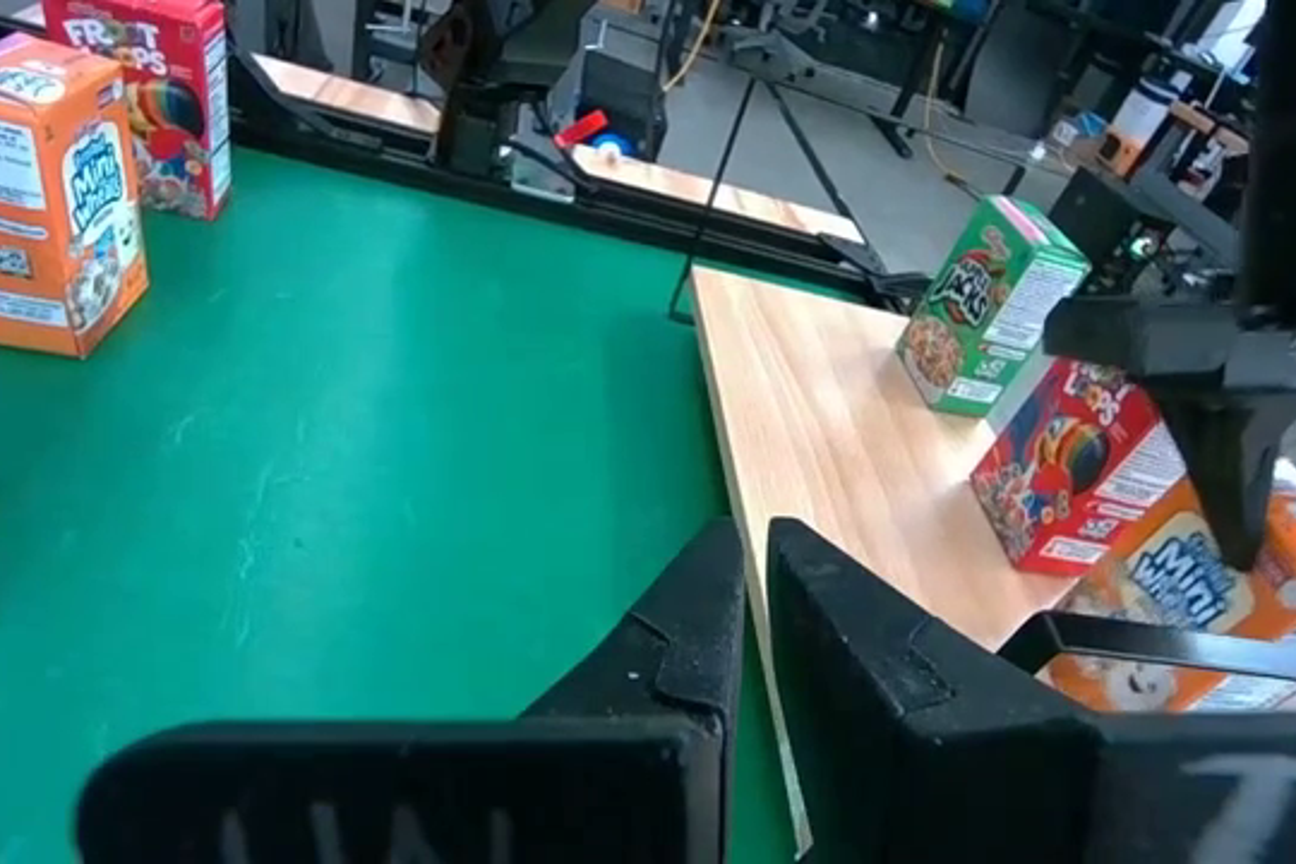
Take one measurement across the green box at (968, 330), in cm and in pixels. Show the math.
Physical size ≈ 12.6 cm
Edges: (924, 395), (1045, 219)
Size in the image = √((1045 − 924)² + (395 − 219)²) = 214 px
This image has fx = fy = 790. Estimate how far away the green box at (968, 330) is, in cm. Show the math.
Distance from the camera = focal length × physical size ÷ size in the image = 790 × 12.6 ÷ 214 = 46.5 cm
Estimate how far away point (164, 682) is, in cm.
27.1
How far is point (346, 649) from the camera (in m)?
0.302
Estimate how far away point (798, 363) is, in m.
0.501
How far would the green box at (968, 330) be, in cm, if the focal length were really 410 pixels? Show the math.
Distance from the camera = focal length × physical size ÷ size in the image = 410 × 12.6 ÷ 214 = 24.1 cm
